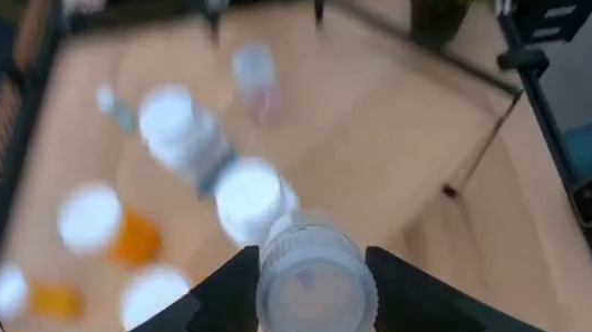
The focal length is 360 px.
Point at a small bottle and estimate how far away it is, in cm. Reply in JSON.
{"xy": [184, 137], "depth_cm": 24.7}
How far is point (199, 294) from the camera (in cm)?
7.5
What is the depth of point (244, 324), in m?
0.08
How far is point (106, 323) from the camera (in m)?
0.28
